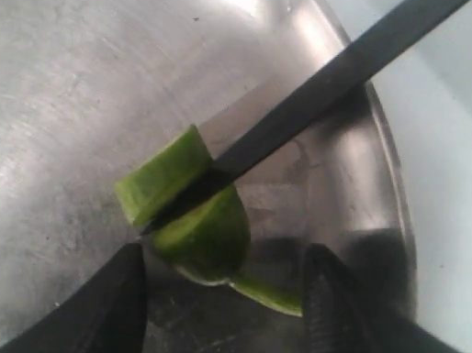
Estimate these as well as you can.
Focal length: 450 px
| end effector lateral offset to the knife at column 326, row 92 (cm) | 3 to the right |
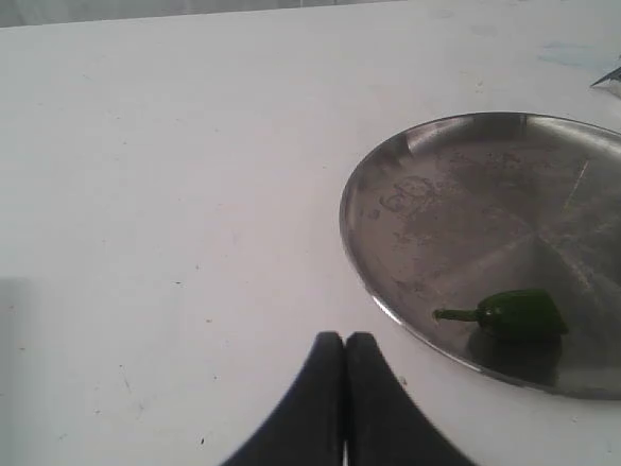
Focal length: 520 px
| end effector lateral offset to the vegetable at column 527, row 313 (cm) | 9 to the right |
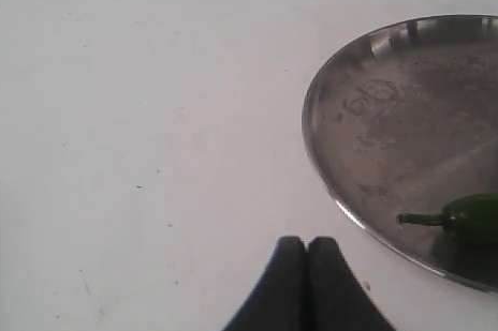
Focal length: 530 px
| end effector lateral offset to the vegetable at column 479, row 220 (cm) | 9 to the right |
